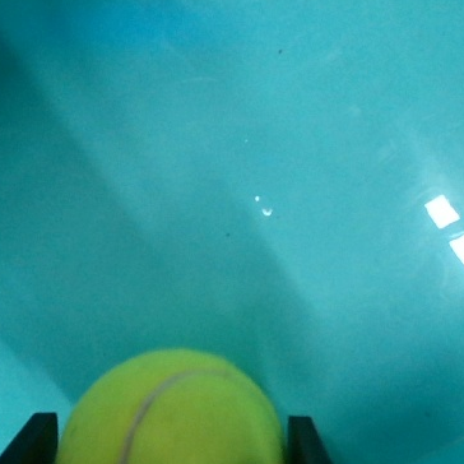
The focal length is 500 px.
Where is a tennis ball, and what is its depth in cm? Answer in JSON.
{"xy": [170, 463], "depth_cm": 12.6}
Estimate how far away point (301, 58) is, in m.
0.15
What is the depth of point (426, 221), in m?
0.16
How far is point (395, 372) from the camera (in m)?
0.17
